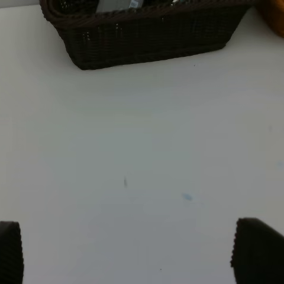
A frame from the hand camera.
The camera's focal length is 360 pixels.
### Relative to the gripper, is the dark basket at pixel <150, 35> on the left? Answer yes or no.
No.

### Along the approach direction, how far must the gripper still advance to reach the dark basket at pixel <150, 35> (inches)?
17.0 inches.

